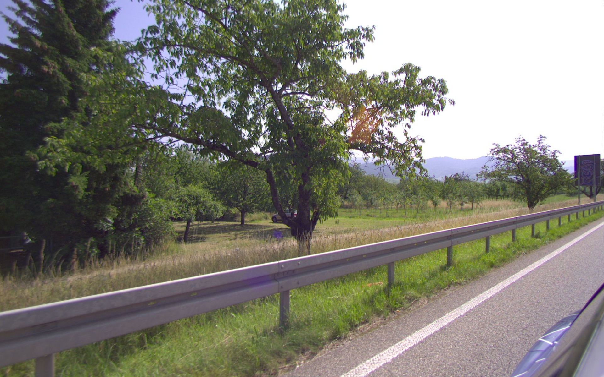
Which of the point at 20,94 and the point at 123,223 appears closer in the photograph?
the point at 20,94

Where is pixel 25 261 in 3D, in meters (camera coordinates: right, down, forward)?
(-13.29, 3.60, 15.22)

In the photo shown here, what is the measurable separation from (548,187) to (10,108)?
116 ft

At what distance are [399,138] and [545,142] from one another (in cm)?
2491

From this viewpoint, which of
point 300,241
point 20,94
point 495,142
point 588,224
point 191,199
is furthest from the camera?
point 495,142

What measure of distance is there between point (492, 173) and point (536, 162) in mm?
3423

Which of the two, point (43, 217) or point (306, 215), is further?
point (43, 217)

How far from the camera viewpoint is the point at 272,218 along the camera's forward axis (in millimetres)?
37958

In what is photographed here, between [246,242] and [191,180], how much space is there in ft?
81.1

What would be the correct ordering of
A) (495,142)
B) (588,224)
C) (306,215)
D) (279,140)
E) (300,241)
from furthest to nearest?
(495,142)
(300,241)
(588,224)
(306,215)
(279,140)

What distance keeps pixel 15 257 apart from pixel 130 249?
659cm

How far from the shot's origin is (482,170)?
26.7m

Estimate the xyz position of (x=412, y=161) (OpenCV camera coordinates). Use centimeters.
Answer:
(378, -72, 1027)

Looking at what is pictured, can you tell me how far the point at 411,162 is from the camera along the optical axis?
943cm

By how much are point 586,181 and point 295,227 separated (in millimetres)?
30636

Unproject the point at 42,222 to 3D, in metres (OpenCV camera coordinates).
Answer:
(-10.68, 1.52, 13.07)

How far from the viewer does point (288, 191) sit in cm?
765

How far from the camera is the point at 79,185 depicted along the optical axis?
12.1m

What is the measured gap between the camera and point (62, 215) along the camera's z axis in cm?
1314

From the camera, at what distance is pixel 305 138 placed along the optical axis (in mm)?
7516

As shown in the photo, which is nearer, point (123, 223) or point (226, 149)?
point (226, 149)

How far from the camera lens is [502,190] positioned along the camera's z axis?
72.1 m

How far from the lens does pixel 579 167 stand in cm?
2741
